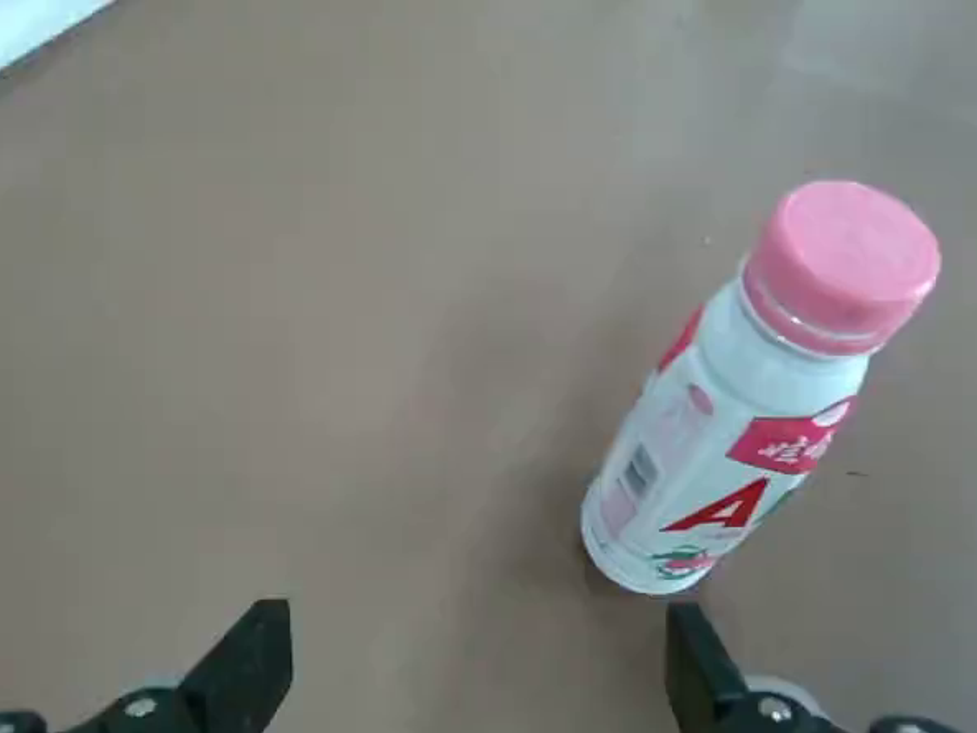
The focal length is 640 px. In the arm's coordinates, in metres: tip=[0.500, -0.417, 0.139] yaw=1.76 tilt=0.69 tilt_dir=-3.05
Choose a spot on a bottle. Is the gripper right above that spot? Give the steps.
Bottle: pixel (742, 404)
Where the gripper would land: (477, 692)
Offset right in the picture: about 0.068 m
Offset up in the picture: about 0.053 m
Picture right, in the arm's axes = (cos(yaw), sin(yaw)) = (cos(1.76), sin(1.76)) = (-0.188, 0.982)
Picture up, in the arm's axes = (-sin(yaw), cos(yaw)) = (-0.982, -0.188)
Move = offset right * picture right + offset up * picture up = 0.068 * (-0.188, 0.982) + 0.053 * (-0.982, -0.188) = (-0.065, 0.057) m
New position = tip + move = (0.500, -0.417) + (-0.065, 0.057) = (0.435, -0.360) m
Length of the move = sqrt((-0.065)^2 + 0.057^2) = 0.086 m
Lined up (within 0.02 m)? 0.086 >= 0.02, so no
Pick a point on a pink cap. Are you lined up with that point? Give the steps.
Pink cap: pixel (841, 267)
Where the gripper would land: (477, 692)
Offset right in the picture: about 0.077 m
Offset up in the picture: about 0.063 m
Picture right, in the arm's axes = (cos(yaw), sin(yaw)) = (cos(1.76), sin(1.76)) = (-0.188, 0.982)
Picture up, in the arm's axes = (-sin(yaw), cos(yaw)) = (-0.982, -0.188)
Move = offset right * picture right + offset up * picture up = 0.077 * (-0.188, 0.982) + 0.063 * (-0.982, -0.188) = (-0.076, 0.064) m
New position = tip + move = (0.500, -0.417) + (-0.076, 0.064) = (0.424, -0.353) m
Length of the move = sqrt((-0.076)^2 + 0.064^2) = 0.099 m
Lined up (within 0.02 m)? 0.099 >= 0.02, so no
